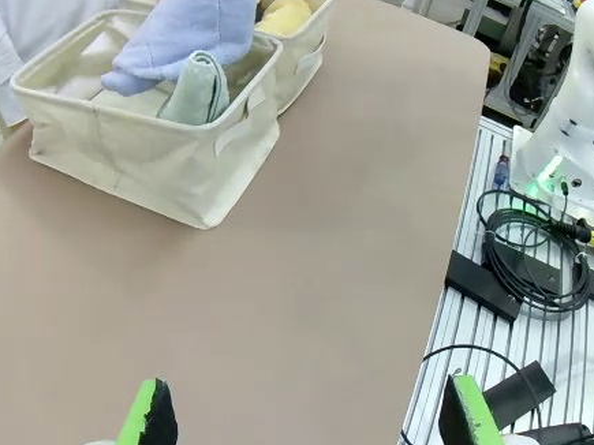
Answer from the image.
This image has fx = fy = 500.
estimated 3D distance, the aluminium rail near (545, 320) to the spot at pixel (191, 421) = 23.5 inches.
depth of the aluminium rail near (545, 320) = 28.7 inches.
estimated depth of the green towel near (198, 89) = 17.2 inches.
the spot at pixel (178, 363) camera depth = 17.4 inches.
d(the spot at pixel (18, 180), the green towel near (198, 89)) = 11.4 inches.
